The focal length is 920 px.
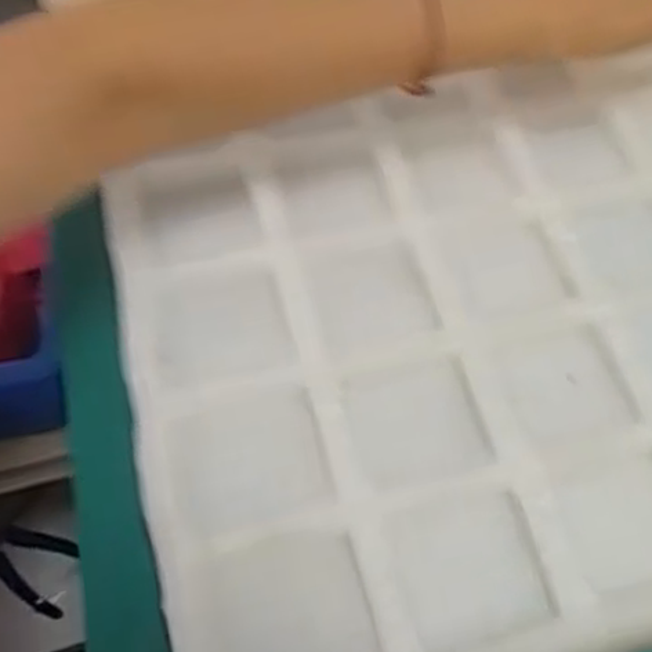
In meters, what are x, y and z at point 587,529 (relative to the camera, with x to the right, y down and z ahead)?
(0.104, 0.081, 0.357)

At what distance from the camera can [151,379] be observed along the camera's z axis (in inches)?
15.76

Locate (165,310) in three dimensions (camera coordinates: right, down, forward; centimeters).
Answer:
(-7.0, -0.7, 42.2)

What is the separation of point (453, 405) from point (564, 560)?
0.082 metres

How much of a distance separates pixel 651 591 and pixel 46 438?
13.56 inches

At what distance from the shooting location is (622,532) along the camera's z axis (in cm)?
35.5

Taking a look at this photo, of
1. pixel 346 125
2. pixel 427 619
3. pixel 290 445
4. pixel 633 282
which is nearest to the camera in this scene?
pixel 427 619

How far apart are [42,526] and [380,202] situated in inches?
18.84

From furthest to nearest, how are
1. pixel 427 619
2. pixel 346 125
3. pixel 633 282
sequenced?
pixel 346 125 → pixel 633 282 → pixel 427 619

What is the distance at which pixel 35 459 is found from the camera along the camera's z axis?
0.535 m

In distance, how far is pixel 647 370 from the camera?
40.9 cm

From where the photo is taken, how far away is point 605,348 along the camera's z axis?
415mm

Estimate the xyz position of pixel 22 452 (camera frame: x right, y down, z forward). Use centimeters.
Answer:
(-16.6, 7.0, 53.6)

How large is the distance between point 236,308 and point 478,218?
129mm

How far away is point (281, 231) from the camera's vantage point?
45.2cm

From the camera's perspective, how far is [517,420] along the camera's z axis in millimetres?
394

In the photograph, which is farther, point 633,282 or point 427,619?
point 633,282

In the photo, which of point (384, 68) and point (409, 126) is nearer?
point (384, 68)

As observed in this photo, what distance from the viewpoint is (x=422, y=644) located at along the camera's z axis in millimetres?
332

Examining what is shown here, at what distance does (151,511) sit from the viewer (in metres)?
0.363

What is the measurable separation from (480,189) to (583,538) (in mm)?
191

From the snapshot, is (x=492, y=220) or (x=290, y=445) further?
(x=492, y=220)

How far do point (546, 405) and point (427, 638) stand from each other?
0.118 meters
